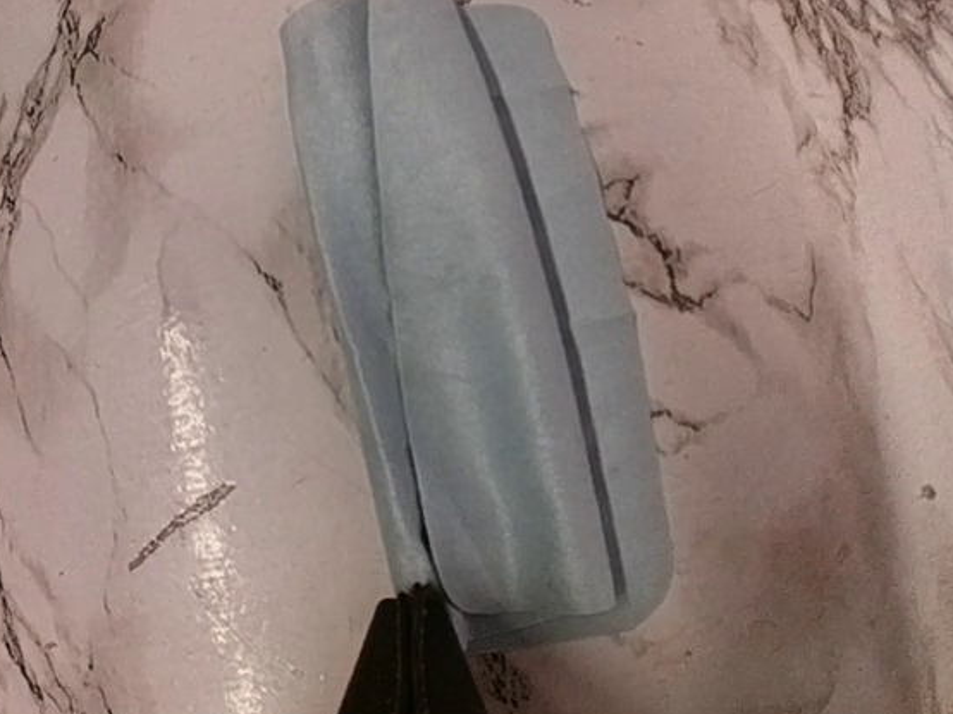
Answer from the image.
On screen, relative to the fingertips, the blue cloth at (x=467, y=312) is higher.
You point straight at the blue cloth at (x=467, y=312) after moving 1 centimetre right and 4 centimetres up.
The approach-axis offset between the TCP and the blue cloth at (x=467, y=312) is 3 centimetres.
